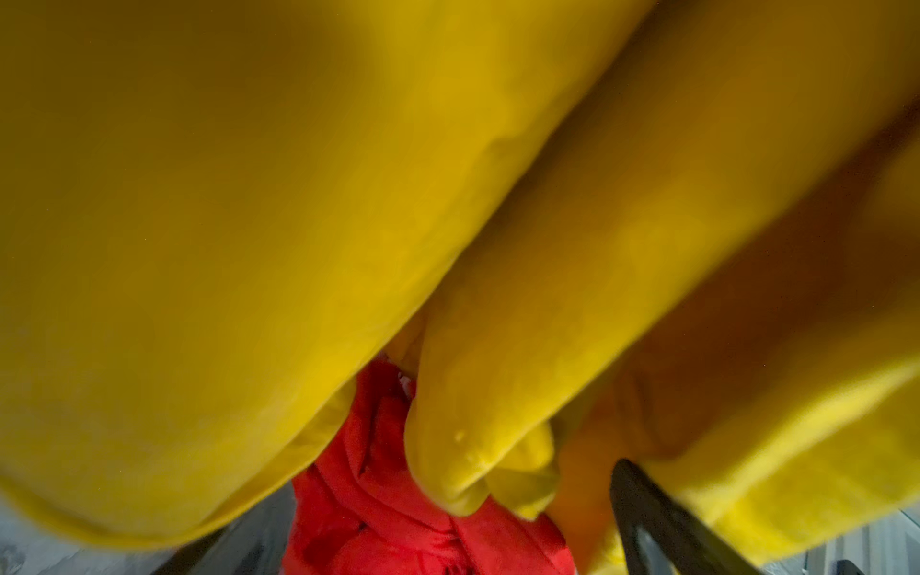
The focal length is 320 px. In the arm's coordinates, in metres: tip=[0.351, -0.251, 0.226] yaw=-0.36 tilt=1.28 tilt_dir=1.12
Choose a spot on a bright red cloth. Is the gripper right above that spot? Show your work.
Bright red cloth: pixel (369, 525)
Going straight down, the gripper lands at: (386, 560)
Gap right in the picture ≈ -0.012 m
Gap up in the picture ≈ 0.014 m
Picture right, in the arm's axes = (cos(yaw), sin(yaw)) = (cos(-0.36), sin(-0.36)) = (0.936, -0.352)
Picture up, in the arm's axes = (-sin(yaw), cos(yaw)) = (0.352, 0.936)
Move = gap right × picture right + gap up × picture up = -0.012 × (0.936, -0.352) + 0.014 × (0.352, 0.936) = (-0.006, 0.017) m
Target = tip + move = (0.351, -0.251) + (-0.006, 0.017) = (0.345, -0.234) m
Distance to move = √((-0.006)² + 0.017²) = 0.018 m
Lined up (within 0.02 m)? 0.018 < 0.02, so yes
